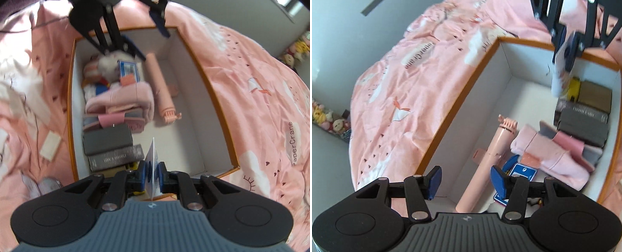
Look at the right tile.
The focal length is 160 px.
Q1. Depth of the pink selfie stick at column 491, row 155 from the viewer? Answer in a sentence.
A1. The depth of the pink selfie stick at column 491, row 155 is 235 millimeters.

Q2. How much distance separates the camera from the pink bedspread at column 402, row 96? Answer in a sentence.
A2. From the look of it, the pink bedspread at column 402, row 96 is 505 millimeters from the camera.

Q3. Work out how much farther the spot at column 508, row 99 lies from the camera than the spot at column 568, row 140 does. Answer in a sentence.
A3. The additional distance from the camera to the spot at column 508, row 99, beyond the spot at column 568, row 140, is 141 millimeters.

Q4. Ranking the spot at column 440, row 19 and the spot at column 415, row 152 by distance from the camera, which comes out farther? Answer in a sentence.
A4. Of the spot at column 440, row 19 and the spot at column 415, row 152, the one sitting further away is the spot at column 440, row 19.

Q5. the depth at the spot at column 511, row 99? Answer in a sentence.
A5. From the lens, the spot at column 511, row 99 is about 296 millimeters away.

Q6. Could you tell me how far apart the pink selfie stick at column 491, row 155 and the spot at column 508, row 99 really are? Answer in a sentence.
A6. A string stretched from the pink selfie stick at column 491, row 155 to the spot at column 508, row 99 would measure 124 millimeters.

Q7. What's the 3D distance the pink bedspread at column 402, row 96 to the spot at column 568, row 140? Answer in a sentence.
A7. The pink bedspread at column 402, row 96 and the spot at column 568, row 140 are 501 millimeters apart.

